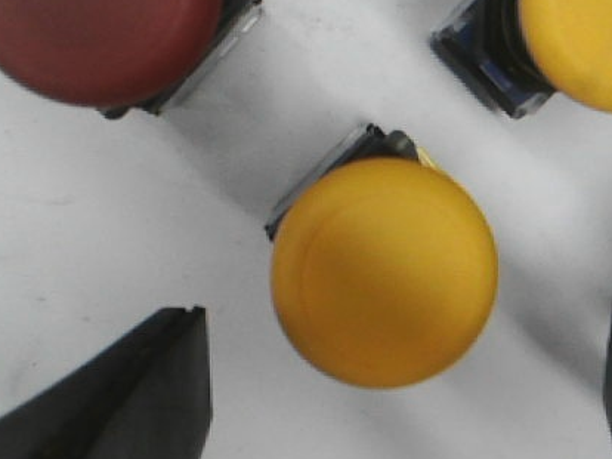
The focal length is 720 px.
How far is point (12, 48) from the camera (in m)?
0.106
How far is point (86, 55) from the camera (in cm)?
10.7
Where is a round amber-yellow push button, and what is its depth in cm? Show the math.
Position in the image: (385, 273)
Opposite edges: (298, 352), (461, 189)
Span in pixels = √((461 - 298)² + (352 - 189)²) = 231 px
True span ≈ 3.8 cm
Depth = focal length · true span / span in pixels = 720 · 3.8 / 231 = 11.8 cm
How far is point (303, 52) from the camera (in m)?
0.185
